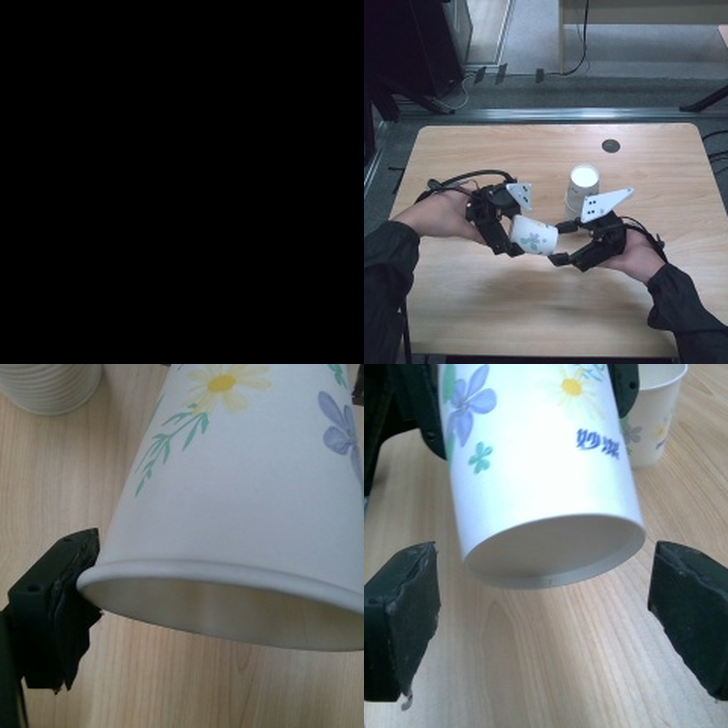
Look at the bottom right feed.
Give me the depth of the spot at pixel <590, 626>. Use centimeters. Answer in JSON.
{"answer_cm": 21.9}

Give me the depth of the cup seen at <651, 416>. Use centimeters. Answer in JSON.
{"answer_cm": 27.5}

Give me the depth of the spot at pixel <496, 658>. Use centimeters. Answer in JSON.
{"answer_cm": 21.2}

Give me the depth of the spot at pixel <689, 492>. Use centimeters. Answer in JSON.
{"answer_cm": 28.8}

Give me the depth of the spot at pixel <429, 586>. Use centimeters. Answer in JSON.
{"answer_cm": 8.5}

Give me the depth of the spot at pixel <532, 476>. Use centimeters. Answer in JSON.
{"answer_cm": 8.0}

